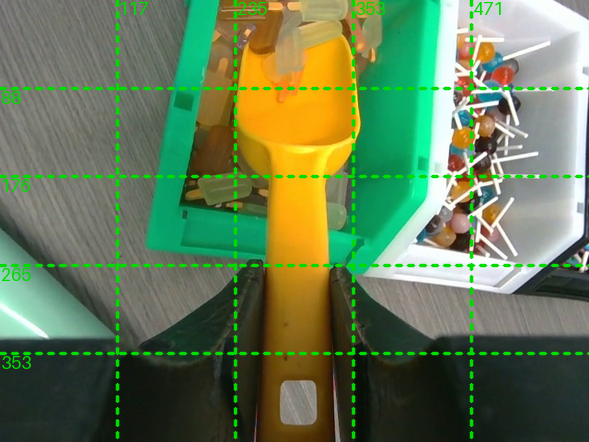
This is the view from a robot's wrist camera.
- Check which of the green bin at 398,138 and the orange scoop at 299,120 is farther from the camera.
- The green bin.
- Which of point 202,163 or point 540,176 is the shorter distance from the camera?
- Point 202,163.
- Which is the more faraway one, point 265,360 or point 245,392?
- Point 265,360.
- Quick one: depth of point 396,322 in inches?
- 3.5 inches.
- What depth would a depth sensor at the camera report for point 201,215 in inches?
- 7.0 inches.
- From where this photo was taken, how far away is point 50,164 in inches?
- 7.9 inches.
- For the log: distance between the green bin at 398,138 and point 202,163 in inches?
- 3.9 inches.
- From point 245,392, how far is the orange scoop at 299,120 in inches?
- 4.4 inches.
